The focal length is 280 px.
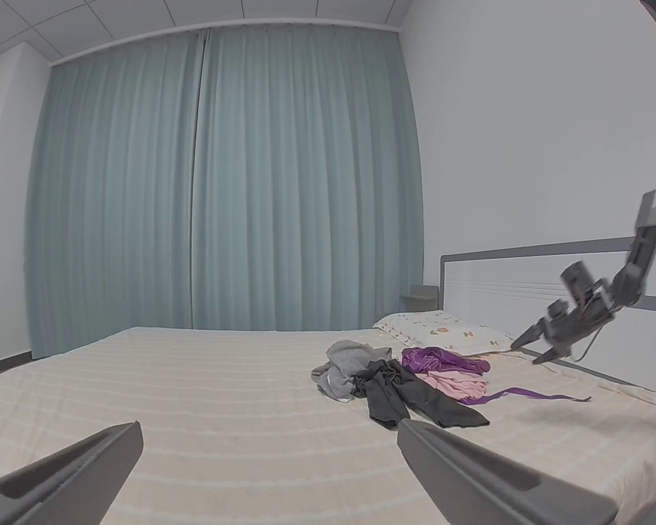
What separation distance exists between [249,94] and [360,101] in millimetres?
861

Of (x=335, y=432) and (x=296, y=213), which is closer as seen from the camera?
(x=335, y=432)

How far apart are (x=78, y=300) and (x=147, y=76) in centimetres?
196.4

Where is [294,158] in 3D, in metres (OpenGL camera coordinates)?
(-0.224, 0.758, -1.969)

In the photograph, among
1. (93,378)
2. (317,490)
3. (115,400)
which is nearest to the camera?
(317,490)

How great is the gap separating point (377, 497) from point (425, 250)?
1.918 metres

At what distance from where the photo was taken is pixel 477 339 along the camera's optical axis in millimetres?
1108

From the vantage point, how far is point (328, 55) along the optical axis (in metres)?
2.065

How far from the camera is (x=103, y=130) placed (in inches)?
67.49

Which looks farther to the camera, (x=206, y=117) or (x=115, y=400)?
(x=206, y=117)

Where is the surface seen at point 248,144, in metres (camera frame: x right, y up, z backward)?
(-0.554, 0.877, -1.916)

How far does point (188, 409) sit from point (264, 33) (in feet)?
8.968

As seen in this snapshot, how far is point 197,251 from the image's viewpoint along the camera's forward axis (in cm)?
181.7

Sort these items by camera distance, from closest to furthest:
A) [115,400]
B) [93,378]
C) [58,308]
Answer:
1. [115,400]
2. [93,378]
3. [58,308]

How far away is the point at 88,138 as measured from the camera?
5.538ft

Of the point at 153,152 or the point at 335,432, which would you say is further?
the point at 153,152

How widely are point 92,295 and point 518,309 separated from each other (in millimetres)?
2694

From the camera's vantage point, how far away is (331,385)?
2.287 feet

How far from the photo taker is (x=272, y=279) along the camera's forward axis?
6.242ft

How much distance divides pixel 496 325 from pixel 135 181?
246.4cm

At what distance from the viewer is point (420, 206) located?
212.6 centimetres

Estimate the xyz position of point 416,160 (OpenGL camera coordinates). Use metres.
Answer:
(0.699, 0.787, -2.136)

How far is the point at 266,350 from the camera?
3.740 feet
